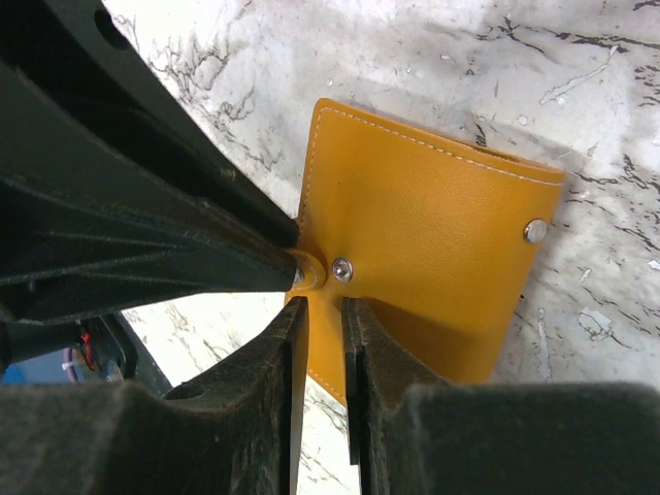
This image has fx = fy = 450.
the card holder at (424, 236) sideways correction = 0.029 meters to the right
